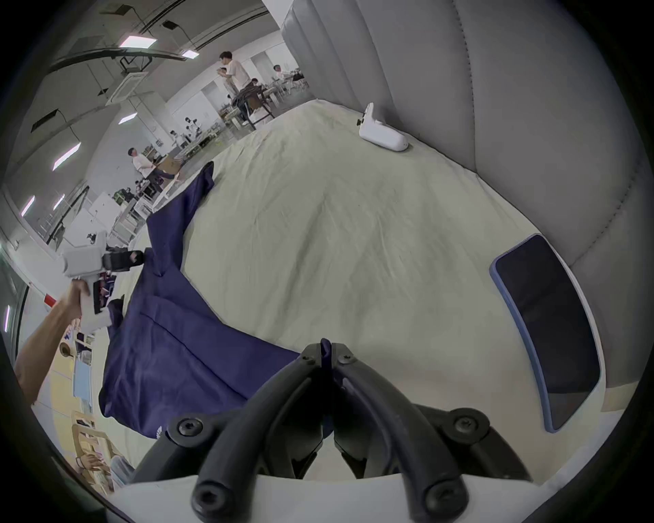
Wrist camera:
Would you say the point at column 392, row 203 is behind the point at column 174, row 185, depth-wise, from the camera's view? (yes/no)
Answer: no
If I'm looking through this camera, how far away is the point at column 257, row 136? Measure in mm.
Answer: 582 mm
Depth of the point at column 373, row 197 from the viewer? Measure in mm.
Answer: 216 mm
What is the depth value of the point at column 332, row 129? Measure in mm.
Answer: 368 mm
